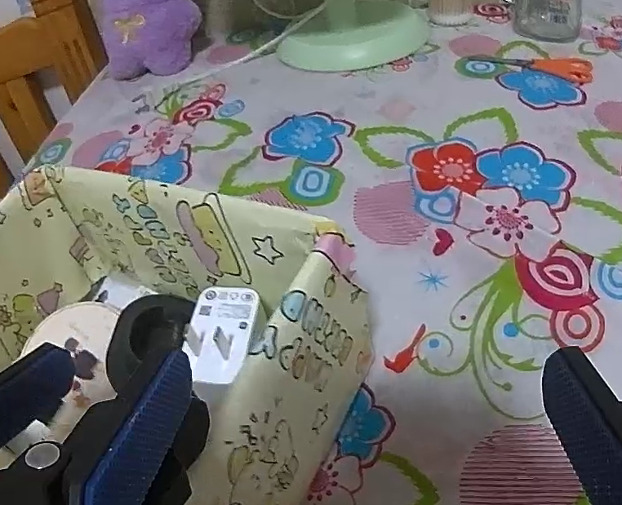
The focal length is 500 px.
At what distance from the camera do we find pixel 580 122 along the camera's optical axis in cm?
35.7

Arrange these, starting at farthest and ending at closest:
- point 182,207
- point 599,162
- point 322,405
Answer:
point 599,162
point 182,207
point 322,405

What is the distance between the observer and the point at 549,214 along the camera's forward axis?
29.8 centimetres

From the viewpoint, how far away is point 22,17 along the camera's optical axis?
0.592 meters

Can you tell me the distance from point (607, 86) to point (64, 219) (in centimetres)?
45.8

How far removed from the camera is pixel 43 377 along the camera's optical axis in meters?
0.136

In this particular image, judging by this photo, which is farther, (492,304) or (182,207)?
(492,304)

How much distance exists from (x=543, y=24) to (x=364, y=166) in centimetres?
28.5

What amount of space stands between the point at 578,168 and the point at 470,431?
214mm

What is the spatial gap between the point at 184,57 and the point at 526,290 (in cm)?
48.1

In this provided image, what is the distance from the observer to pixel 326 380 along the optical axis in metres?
0.194

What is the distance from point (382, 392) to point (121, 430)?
0.572 ft

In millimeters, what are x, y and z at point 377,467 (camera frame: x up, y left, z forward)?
(-99, -28, 213)

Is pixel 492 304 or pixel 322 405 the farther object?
pixel 492 304

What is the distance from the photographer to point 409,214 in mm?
317

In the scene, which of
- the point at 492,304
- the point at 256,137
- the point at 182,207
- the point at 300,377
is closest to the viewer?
the point at 300,377

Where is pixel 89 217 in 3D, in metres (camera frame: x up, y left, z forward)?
(0.018, 0.126, 0.264)

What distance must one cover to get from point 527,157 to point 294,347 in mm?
260

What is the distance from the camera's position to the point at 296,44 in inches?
19.97

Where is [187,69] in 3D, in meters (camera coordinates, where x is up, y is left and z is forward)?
(0.216, 0.153, 0.565)

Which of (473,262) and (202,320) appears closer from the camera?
(202,320)

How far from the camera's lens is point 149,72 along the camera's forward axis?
586 millimetres

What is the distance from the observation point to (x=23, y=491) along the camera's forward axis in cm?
6.9
